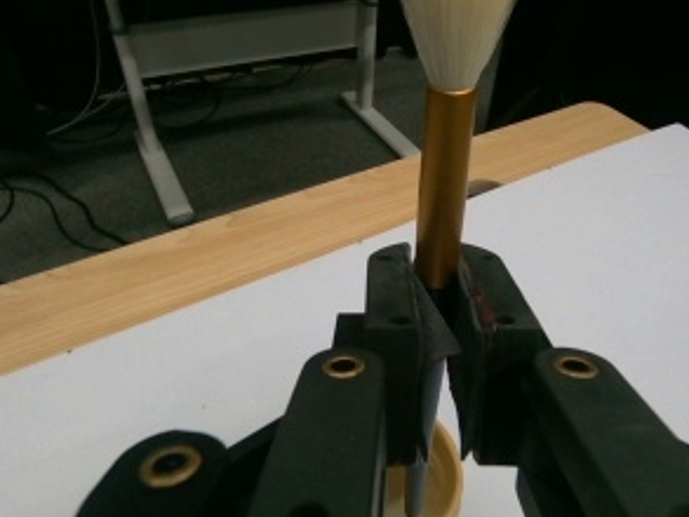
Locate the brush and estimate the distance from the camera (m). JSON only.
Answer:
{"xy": [445, 179], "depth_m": 0.088}

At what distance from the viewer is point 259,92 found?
6.325 feet

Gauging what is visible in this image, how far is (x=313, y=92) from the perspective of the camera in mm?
1942

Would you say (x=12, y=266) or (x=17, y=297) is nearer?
(x=17, y=297)

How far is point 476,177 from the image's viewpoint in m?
0.47

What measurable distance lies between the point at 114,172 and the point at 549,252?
59.53 inches

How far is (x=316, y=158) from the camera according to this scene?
5.372ft

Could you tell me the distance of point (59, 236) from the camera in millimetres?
1397

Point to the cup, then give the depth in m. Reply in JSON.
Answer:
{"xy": [440, 501], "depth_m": 0.187}

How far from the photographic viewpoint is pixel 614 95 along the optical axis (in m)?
1.03

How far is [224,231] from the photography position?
0.42 m

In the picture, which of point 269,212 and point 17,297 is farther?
point 269,212

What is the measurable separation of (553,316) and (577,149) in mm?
254

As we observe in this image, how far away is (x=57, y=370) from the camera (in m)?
0.30

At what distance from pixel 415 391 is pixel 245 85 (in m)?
2.04

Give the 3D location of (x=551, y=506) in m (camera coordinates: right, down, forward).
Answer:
(0.029, 0.034, 0.068)

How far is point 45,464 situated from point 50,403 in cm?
3.6

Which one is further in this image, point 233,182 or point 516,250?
point 233,182

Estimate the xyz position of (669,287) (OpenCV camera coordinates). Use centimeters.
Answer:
(23.4, 2.1, 35.1)
